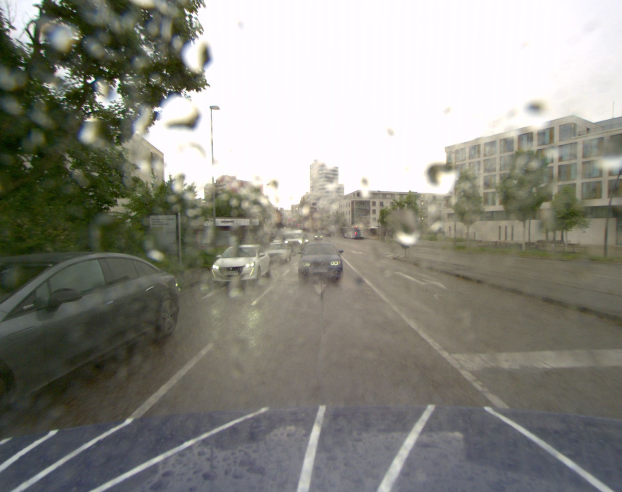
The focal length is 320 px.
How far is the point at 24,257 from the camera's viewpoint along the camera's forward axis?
7.64 meters

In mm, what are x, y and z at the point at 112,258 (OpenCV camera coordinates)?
(-6366, 393, 10667)

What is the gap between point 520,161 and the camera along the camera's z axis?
23.4 meters

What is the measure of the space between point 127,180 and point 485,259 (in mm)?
18684

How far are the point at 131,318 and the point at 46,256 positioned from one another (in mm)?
4935

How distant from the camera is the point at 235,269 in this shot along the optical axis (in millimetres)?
11633

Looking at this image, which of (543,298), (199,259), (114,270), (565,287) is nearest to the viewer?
(114,270)

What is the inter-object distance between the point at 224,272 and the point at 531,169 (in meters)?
23.5

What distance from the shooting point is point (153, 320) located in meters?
5.11

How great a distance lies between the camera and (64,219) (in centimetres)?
916

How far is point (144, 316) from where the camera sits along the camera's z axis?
4915 millimetres

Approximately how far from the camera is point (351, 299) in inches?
332

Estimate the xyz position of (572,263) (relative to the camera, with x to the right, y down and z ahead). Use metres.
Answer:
(13.58, 0.88, 16.15)

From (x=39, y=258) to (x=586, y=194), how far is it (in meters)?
65.3

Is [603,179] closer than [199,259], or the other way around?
[199,259]

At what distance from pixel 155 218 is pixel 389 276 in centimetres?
1032

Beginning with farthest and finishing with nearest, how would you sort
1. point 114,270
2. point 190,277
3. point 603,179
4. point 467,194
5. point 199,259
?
1. point 603,179
2. point 467,194
3. point 199,259
4. point 190,277
5. point 114,270

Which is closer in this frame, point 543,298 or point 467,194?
point 543,298

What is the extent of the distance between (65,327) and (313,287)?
814 cm

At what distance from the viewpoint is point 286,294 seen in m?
10.1

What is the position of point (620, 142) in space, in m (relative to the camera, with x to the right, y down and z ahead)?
(45.22, -15.07, 44.98)

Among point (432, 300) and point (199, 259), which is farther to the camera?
point (199, 259)

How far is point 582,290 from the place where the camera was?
7968mm
